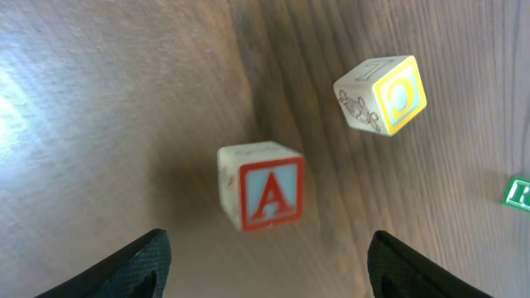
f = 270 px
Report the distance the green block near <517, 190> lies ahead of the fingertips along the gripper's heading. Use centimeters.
14.3 centimeters
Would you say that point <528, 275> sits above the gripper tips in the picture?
no
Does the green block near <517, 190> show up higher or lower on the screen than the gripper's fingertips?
higher
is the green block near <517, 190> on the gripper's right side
yes
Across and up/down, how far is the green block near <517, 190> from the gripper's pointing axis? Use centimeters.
right 24.2 centimeters, then down 7.6 centimeters
